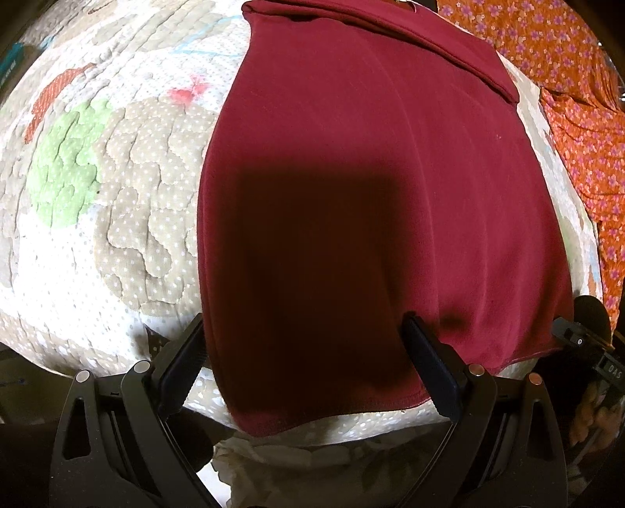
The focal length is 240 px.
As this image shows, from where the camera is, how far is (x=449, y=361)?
2.99 inches

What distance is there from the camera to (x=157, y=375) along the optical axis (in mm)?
64

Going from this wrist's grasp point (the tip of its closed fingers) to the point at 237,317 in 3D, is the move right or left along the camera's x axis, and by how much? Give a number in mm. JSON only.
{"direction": "left", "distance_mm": 30}

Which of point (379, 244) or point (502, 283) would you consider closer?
point (379, 244)

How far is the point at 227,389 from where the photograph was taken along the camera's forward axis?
3.56 inches

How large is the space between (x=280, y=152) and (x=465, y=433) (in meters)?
0.135

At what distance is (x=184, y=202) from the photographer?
0.104 meters

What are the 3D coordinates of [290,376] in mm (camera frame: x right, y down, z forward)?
(-9, 54, 101)

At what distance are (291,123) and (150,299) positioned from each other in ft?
0.376

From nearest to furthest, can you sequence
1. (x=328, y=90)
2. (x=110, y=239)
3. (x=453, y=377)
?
(x=453, y=377)
(x=110, y=239)
(x=328, y=90)

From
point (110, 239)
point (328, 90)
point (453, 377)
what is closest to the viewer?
point (453, 377)

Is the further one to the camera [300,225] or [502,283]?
[502,283]

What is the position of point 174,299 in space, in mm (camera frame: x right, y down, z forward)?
(-63, 20, 99)

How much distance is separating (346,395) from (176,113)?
179mm

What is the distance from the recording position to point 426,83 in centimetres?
14.8

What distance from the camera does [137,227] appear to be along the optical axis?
0.096 meters

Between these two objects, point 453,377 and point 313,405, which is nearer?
point 453,377

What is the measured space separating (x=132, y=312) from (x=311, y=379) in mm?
93

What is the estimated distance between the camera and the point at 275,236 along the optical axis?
0.107 metres

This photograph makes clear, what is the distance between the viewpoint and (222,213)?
10.1 centimetres

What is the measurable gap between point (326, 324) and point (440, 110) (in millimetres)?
180

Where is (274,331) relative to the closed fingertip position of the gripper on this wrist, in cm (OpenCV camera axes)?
(-1.5, -0.2, -2.8)

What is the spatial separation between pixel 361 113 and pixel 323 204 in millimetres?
68

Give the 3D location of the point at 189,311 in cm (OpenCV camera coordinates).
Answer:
(-5.6, 2.5, 10.1)

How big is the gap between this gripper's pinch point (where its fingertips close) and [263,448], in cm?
32.5

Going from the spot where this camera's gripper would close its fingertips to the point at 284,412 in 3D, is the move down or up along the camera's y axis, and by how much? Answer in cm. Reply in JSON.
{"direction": "down", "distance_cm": 3.7}

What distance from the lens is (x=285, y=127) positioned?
11.5 cm
